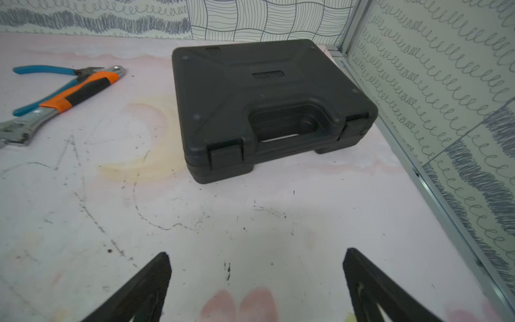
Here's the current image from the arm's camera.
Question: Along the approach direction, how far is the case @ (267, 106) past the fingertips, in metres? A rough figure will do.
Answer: 0.14 m more.

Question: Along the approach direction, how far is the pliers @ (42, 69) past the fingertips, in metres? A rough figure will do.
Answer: 0.26 m more.

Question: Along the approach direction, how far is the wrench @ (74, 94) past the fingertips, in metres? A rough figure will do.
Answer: 0.20 m more.

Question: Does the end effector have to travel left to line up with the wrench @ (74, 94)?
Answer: Yes.

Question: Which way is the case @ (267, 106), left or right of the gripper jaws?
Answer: I'd say right.

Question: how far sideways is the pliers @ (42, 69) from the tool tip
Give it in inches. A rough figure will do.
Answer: About 14 in left.

